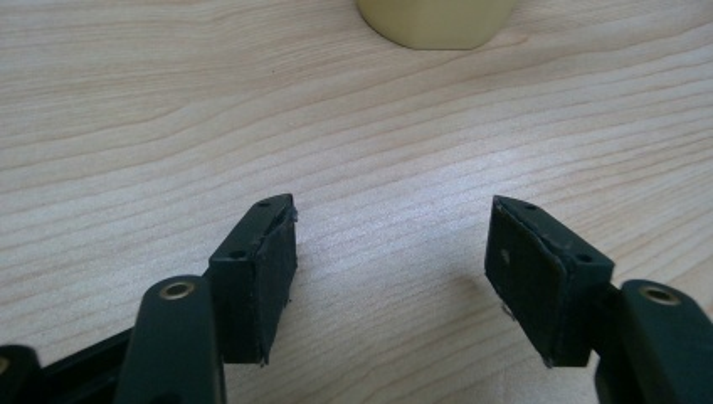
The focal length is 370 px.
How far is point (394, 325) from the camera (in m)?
0.101
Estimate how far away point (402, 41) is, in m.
0.159
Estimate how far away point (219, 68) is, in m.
0.145
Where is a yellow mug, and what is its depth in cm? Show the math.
Location: (424, 24)
Opposite edges: (369, 24), (503, 24)
Apparent size = 503 − 369 = 134 px
True size ≈ 5.9 cm
Depth = focal length × true size ÷ apparent size = 370 × 5.9 ÷ 134 = 16.3 cm
